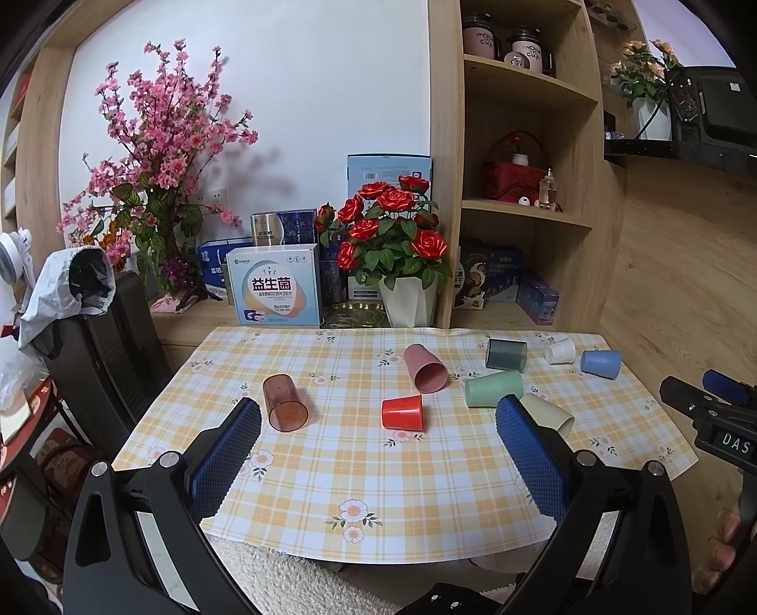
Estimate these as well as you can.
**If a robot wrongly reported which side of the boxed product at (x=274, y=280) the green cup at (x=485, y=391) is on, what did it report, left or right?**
Left.

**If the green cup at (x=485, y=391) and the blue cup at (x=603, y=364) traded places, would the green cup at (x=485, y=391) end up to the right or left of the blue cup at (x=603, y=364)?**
Right.

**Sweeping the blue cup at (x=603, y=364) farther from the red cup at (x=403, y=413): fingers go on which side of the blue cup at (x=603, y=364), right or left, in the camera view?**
Left.

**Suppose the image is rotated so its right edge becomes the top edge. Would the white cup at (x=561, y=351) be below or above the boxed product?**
Above.

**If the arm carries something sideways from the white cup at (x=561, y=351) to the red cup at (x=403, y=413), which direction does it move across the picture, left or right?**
Left.

